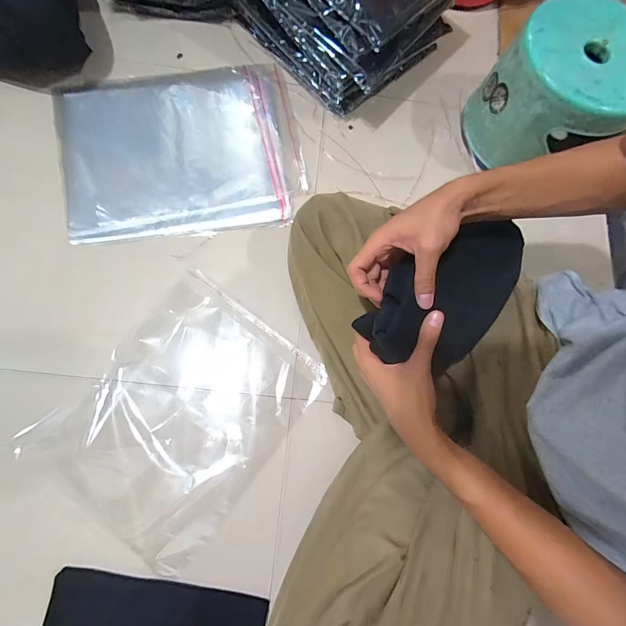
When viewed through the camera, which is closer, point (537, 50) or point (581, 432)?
point (581, 432)

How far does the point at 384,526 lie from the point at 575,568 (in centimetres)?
16.1

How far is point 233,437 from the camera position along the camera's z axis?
49.7cm

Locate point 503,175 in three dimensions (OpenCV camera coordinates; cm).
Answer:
(19.7, -14.2, 34.3)

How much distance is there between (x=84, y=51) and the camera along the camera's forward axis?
2.081 ft

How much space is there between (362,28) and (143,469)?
2.413ft

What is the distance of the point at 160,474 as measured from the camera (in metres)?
0.479

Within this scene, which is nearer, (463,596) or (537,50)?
(463,596)

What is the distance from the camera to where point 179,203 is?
58.5 cm

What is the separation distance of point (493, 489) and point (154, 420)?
0.452 m

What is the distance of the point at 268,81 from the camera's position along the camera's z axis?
0.653m

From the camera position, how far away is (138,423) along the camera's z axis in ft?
1.640

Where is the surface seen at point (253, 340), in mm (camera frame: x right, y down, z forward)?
(-97, 45, 539)

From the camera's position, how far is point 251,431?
1.655 ft

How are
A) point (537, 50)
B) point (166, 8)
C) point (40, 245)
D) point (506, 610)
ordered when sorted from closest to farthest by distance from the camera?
1. point (506, 610)
2. point (537, 50)
3. point (40, 245)
4. point (166, 8)

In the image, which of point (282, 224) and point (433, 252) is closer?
point (433, 252)

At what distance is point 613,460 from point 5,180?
94.4cm

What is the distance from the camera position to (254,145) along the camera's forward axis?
2.036ft

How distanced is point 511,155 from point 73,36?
2.709 ft

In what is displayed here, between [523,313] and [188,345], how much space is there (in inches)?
19.04

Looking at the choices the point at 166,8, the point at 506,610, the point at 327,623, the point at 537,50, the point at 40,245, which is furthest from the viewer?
the point at 166,8

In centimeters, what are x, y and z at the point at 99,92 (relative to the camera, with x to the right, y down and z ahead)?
(-40.3, -41.5, 62.5)

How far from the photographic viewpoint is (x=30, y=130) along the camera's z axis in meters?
0.616
